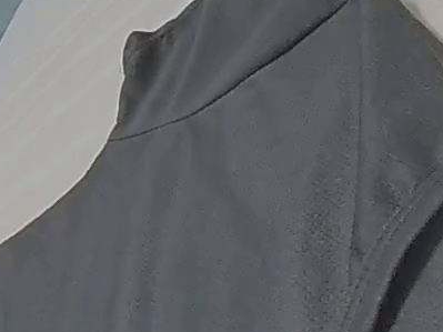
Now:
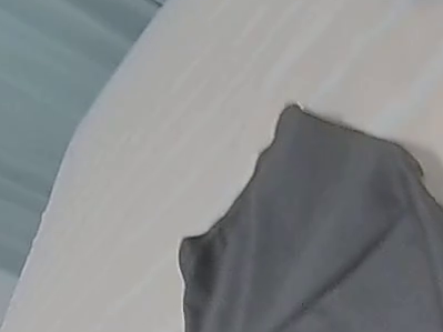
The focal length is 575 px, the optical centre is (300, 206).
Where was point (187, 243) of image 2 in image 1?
[134, 38]
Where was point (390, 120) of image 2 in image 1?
out of view
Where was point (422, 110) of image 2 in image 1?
out of view
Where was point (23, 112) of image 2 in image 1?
out of view
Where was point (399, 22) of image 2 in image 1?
out of view
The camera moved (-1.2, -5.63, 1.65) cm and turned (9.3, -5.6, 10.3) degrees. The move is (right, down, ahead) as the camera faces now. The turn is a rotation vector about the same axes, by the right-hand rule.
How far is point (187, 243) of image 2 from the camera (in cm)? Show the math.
Match in image 1: (134, 38)
Lens distortion: too large to triangulate
Depth ≈ 37.3 cm
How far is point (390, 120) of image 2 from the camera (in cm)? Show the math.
Match in image 1: out of view, so can't triangulate
Depth ≈ 28.3 cm
